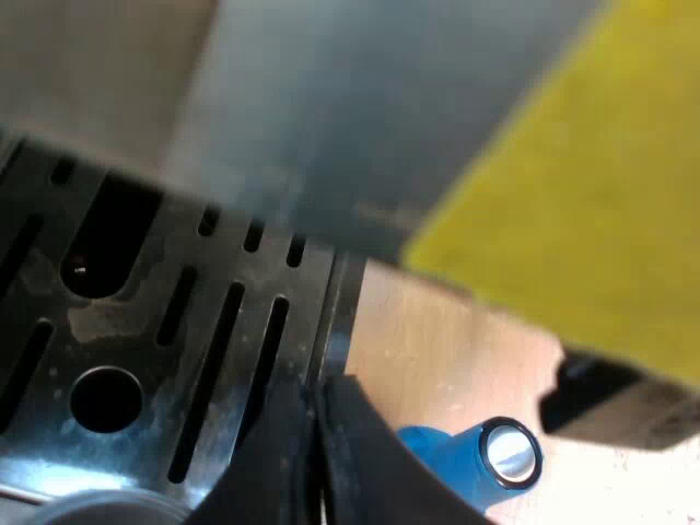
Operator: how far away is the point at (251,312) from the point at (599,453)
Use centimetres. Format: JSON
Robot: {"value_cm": 16.8}
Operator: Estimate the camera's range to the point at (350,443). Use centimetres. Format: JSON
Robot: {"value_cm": 9.1}
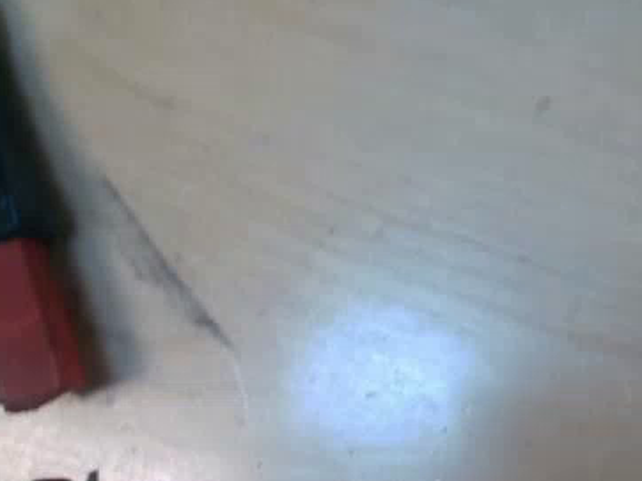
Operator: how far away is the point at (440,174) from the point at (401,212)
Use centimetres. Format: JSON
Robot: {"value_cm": 1.5}
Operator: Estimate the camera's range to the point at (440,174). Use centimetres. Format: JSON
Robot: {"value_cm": 30.8}
